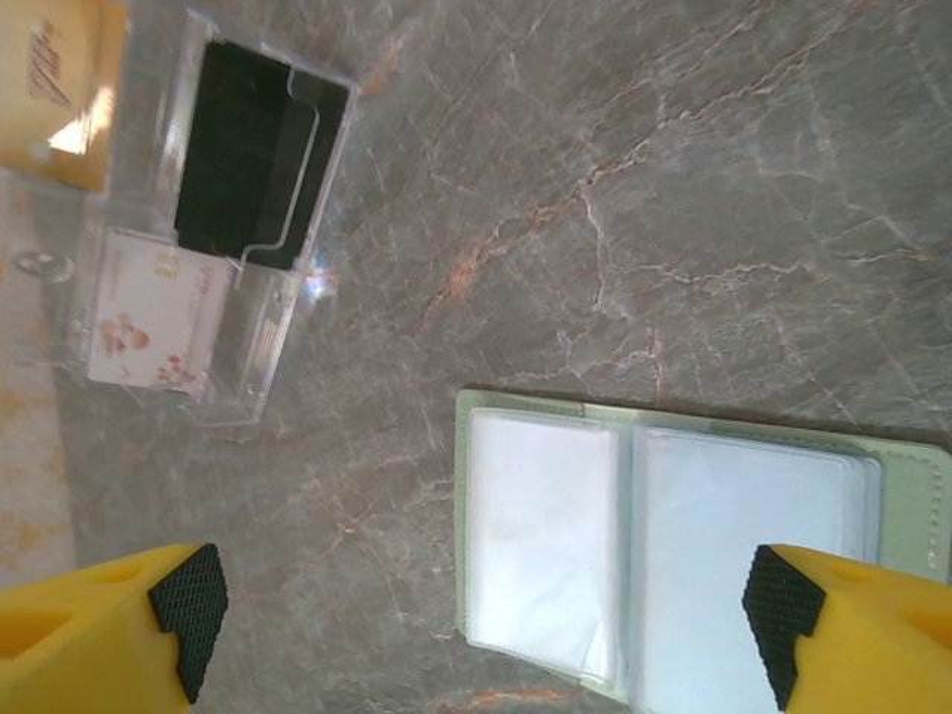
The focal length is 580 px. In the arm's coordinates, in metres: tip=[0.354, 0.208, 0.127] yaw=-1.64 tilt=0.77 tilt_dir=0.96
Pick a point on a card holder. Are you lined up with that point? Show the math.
Card holder: pixel (693, 551)
Spot straight below the gripper: (706, 445)
Error right in the picture ≈ -0.003 m
Error up in the picture ≈ -0.034 m
Picture right, in the arm's axes = (cos(yaw), sin(yaw)) = (cos(-1.64), sin(-1.64)) = (-0.069, -0.998)
Picture up, in the arm's axes = (-sin(yaw), cos(yaw)) = (0.998, -0.069)
Move = error right × picture right + error up × picture up = -0.003 × (-0.069, -0.998) + (-0.034) × (0.998, -0.069) = (-0.034, 0.005) m
Target = tip + move = (0.354, 0.208) + (-0.034, 0.005) = (0.320, 0.213) m
Distance to move = √((-0.034)² + 0.005²) = 0.034 m
Lined up (within 0.02 m)? 0.034 ≥ 0.02, so no
